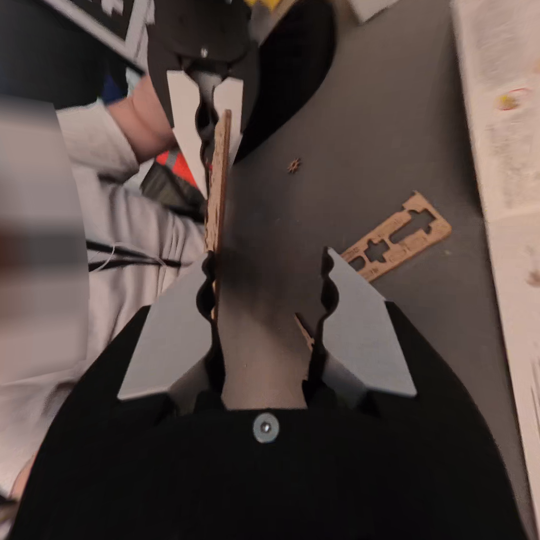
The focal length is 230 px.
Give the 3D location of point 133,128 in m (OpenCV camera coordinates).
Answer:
(-0.227, -0.235, 0.377)

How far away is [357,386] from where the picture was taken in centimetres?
6.3

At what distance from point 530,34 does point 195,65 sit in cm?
21.3

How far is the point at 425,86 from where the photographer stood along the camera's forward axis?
143 mm

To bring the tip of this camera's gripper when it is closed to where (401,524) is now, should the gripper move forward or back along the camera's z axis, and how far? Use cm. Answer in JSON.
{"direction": "back", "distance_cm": 11.5}

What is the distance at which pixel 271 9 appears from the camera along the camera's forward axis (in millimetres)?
311

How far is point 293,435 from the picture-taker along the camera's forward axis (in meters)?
0.05

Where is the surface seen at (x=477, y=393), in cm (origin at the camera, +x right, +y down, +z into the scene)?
(9.3, 5.5, 10.2)

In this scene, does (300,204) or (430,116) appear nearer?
(430,116)

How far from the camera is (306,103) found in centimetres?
22.4

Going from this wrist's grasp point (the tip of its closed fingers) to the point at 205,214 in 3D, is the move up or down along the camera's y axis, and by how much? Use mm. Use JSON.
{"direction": "up", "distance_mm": 48}

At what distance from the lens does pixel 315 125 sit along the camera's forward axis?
0.686ft

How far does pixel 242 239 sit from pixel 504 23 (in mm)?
227

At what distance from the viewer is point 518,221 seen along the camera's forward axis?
3.97 inches

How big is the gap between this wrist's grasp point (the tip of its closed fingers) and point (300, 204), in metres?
0.08

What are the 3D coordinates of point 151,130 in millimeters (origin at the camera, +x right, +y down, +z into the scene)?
(-201, -236, 382)

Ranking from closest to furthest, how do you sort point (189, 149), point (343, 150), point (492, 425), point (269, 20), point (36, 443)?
point (492, 425) → point (343, 150) → point (189, 149) → point (36, 443) → point (269, 20)

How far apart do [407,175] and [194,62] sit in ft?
0.64

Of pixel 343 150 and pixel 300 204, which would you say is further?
pixel 300 204

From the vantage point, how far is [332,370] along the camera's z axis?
6.9cm

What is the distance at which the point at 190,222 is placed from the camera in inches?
17.26

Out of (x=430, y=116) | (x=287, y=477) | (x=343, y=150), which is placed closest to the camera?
(x=287, y=477)

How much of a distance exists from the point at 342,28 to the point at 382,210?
0.619 feet

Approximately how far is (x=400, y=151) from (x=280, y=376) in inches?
7.25

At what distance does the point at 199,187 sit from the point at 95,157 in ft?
0.95

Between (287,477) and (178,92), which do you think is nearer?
(287,477)

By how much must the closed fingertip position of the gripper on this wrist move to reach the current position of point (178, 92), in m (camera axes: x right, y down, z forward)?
(-0.075, -0.136, 0.038)
